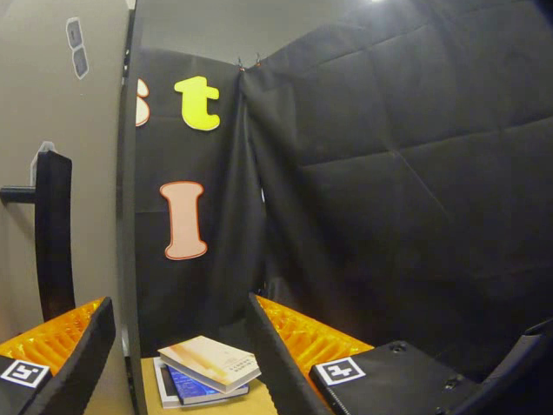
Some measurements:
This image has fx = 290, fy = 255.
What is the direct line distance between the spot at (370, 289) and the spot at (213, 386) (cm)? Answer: around 52.3 centimetres
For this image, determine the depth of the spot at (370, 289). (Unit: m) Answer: around 0.770 metres
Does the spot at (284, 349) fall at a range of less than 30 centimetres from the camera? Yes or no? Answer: yes
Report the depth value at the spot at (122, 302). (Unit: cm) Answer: around 30.4 centimetres
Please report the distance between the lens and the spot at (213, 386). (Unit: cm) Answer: around 57.4 centimetres
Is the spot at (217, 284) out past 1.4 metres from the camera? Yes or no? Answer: no
